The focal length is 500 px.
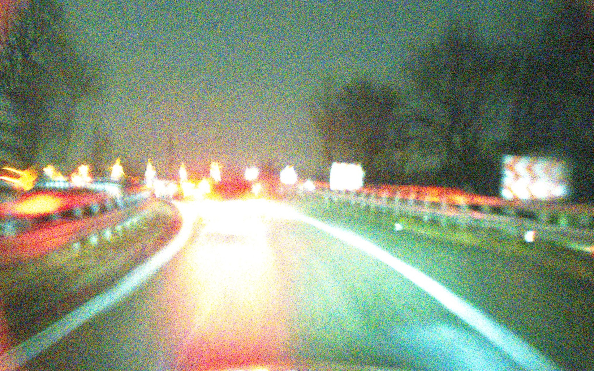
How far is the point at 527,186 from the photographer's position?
41.0ft

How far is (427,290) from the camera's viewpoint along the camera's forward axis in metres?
7.12

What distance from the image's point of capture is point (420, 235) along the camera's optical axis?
14005 mm

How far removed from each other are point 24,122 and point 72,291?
81.3 ft

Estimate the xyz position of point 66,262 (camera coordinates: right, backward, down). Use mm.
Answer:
(-4226, -8959, 1372)

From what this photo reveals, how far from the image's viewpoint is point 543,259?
946cm

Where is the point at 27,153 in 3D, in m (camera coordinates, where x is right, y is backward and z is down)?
(-15.38, -28.03, -1.54)

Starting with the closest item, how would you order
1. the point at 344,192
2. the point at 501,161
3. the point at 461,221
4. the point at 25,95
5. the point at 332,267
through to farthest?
the point at 332,267
the point at 501,161
the point at 461,221
the point at 25,95
the point at 344,192

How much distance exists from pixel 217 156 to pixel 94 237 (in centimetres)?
3784

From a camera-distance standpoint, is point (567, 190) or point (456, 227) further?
point (456, 227)

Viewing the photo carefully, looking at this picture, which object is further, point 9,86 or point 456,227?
point 9,86

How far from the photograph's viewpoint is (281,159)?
116 feet

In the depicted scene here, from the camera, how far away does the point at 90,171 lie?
7162 cm

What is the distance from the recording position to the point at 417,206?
1761cm

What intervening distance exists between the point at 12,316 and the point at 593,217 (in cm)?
954

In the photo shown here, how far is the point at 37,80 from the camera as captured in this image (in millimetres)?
28114

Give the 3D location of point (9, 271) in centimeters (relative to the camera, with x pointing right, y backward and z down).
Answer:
(-415, -710, 121)

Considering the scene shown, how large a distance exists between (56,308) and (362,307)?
3.82 metres

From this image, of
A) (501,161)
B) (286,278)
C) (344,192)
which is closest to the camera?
(286,278)

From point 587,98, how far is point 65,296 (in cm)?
1485

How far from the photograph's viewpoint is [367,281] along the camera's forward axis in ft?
25.5

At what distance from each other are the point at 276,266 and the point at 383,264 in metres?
2.03
